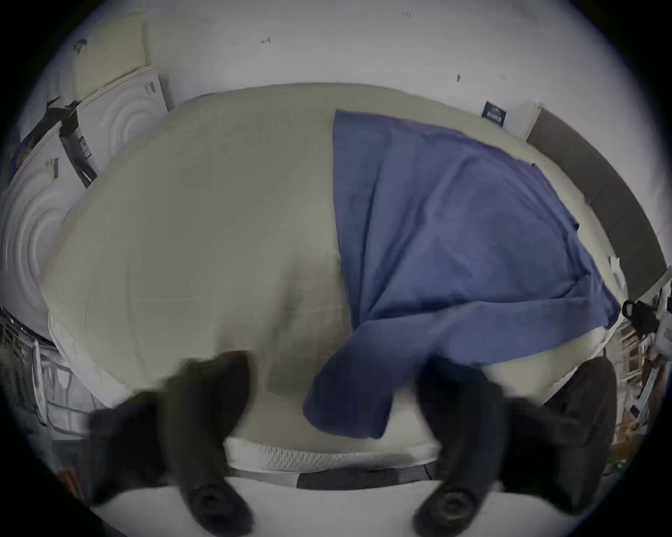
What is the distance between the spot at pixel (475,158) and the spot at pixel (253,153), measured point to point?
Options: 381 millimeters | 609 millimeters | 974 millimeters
381 millimeters
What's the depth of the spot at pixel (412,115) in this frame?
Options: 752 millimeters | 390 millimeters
390 millimeters
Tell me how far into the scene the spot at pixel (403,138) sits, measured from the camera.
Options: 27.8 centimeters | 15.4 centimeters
27.8 centimeters
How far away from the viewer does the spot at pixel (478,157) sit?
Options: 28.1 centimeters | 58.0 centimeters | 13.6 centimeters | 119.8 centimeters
28.1 centimeters
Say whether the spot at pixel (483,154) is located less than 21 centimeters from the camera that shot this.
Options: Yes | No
No
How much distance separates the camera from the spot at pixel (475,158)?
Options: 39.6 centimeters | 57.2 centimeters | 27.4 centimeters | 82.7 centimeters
27.4 centimeters
